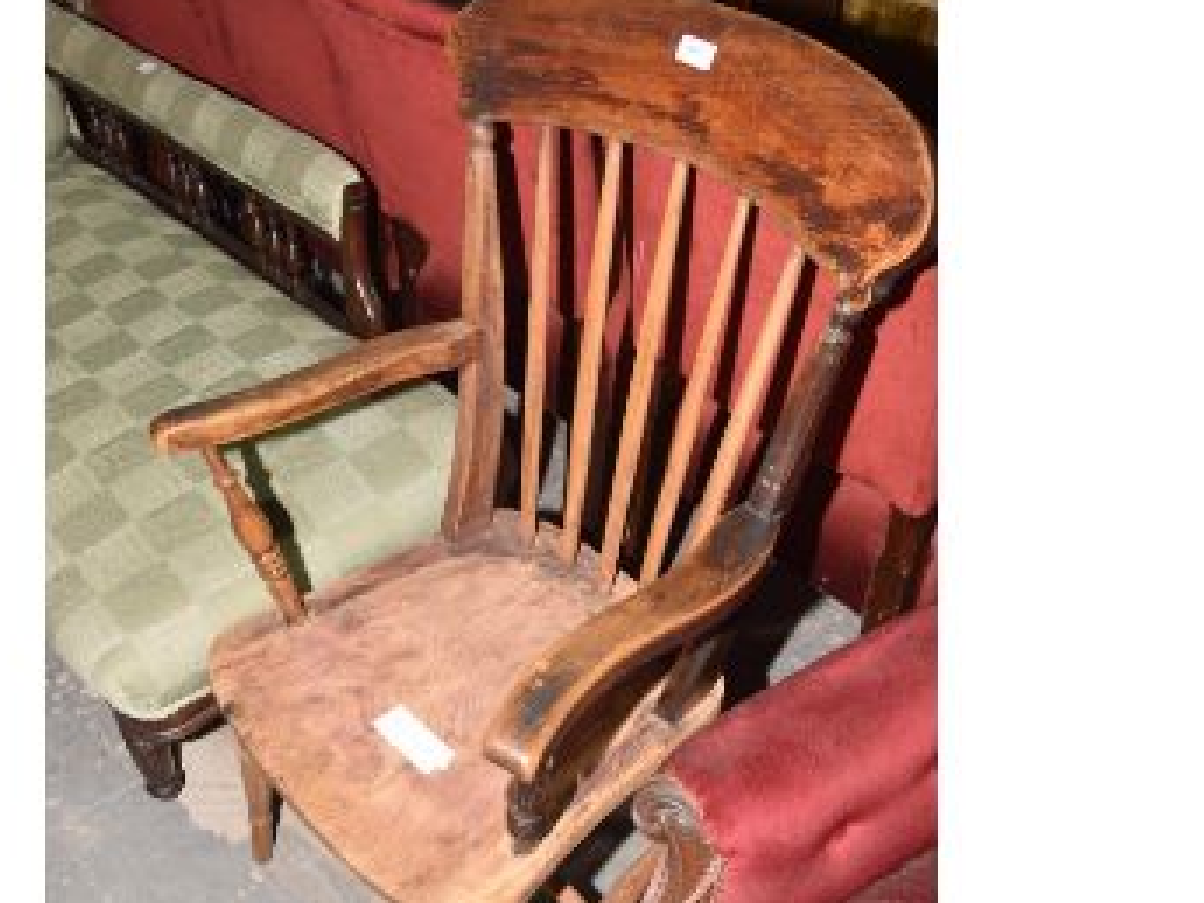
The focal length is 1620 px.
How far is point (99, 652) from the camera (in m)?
1.99
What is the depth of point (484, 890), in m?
1.69
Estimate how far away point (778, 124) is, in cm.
160.3
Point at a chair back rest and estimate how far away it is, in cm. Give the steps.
Pixel: (726, 155)
Edge pixels: (642, 582), (705, 8)
Size in pixels = sqrt((705 - 642)^2 + (582 - 8)^2) = 577 px
Physical size: about 60.0 cm
Distance from the camera = focal length * physical size / size in pixels = 1620 * 60.0 / 577 = 168.5 cm
